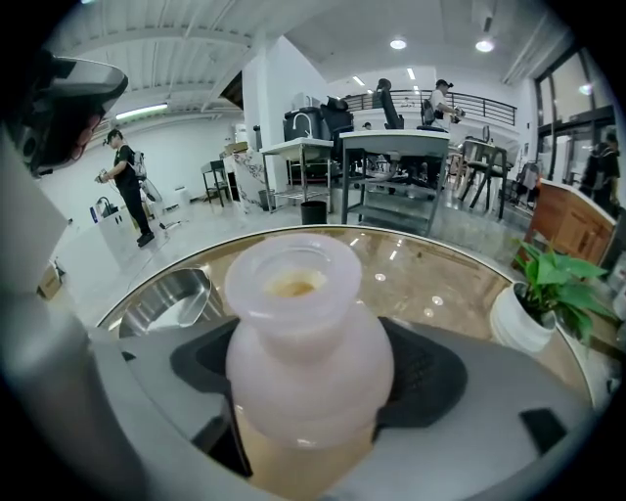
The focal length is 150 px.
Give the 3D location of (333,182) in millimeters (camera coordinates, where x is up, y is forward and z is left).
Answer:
(801, 1711, -233)

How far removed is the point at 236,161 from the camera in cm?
154.2

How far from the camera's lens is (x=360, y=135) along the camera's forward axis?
0.797m

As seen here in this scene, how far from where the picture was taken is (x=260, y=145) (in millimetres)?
2067

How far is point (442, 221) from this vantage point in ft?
3.371

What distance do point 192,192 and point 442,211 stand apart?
5594 millimetres

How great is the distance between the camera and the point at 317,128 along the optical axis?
1.573 meters

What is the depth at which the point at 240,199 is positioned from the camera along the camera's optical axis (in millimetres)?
1804

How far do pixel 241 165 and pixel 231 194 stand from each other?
502 mm

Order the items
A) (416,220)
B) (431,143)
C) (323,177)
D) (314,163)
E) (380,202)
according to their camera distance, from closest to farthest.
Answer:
1. (431,143)
2. (416,220)
3. (380,202)
4. (314,163)
5. (323,177)

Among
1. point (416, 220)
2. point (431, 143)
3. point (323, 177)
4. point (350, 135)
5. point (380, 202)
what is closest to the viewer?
point (431, 143)

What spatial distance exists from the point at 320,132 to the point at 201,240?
6.260 ft

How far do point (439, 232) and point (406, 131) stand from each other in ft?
3.002

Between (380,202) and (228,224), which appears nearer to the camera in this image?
(380,202)

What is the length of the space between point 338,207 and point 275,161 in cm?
105.4

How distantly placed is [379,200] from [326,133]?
3.542 ft

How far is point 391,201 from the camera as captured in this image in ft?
4.117

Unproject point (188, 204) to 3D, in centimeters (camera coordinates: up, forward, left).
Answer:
(118.9, 327.6, 349.0)

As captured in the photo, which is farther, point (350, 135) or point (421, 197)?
point (421, 197)

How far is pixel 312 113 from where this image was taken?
1.469 metres

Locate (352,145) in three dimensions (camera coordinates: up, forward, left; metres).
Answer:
(0.701, 0.872, -0.264)

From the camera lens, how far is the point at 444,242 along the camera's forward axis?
3.445ft

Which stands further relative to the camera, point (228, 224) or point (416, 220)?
point (228, 224)
